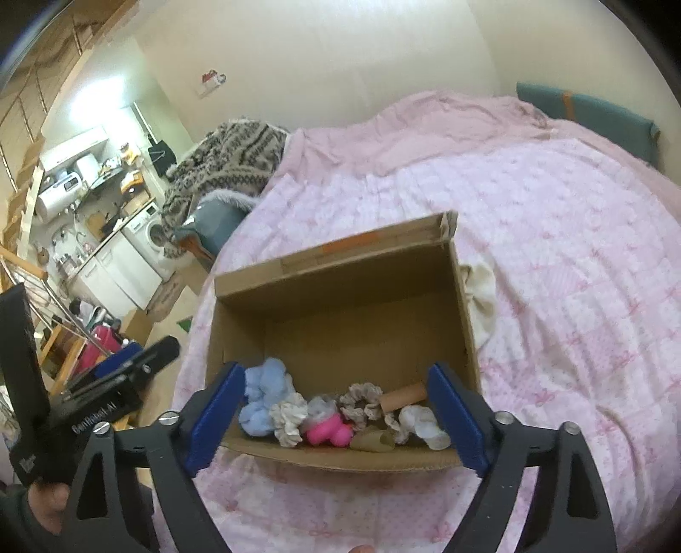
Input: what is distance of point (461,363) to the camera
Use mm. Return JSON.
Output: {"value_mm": 253}
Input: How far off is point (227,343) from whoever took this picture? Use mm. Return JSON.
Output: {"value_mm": 310}
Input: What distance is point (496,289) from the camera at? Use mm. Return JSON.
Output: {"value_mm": 325}
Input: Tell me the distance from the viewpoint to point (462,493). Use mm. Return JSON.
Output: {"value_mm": 170}
